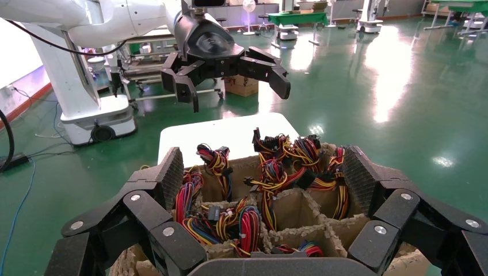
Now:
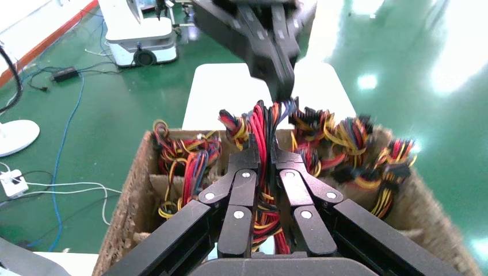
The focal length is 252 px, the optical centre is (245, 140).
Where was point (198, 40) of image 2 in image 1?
[154, 111]
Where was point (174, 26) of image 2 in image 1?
[130, 101]
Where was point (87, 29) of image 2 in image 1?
[37, 115]
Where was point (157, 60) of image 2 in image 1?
[116, 134]
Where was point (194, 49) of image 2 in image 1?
[151, 119]
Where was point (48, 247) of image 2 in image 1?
out of view
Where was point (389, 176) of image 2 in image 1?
[340, 174]
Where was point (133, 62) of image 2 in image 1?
[90, 140]
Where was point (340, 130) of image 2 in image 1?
[296, 147]
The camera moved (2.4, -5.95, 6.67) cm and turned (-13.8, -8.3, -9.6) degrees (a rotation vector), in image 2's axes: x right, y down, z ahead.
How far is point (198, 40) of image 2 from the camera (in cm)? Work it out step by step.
Same point in image 1: (154, 111)
Lens distortion: small
Without the rotation = (154, 111) rotated by (13.8, 8.3, 9.6) degrees = (200, 37)
Parallax in y = 37 - 40 = -3 px, too small to triangulate
Depth ≈ 285.6 cm
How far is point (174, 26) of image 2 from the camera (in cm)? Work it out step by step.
Same point in image 1: (130, 101)
Lens distortion: small
Without the rotation = (130, 101) rotated by (13.8, 8.3, 9.6) degrees = (178, 23)
Parallax in x = 178 - 174 = 4 px, too small to triangulate
Depth ≈ 294.6 cm
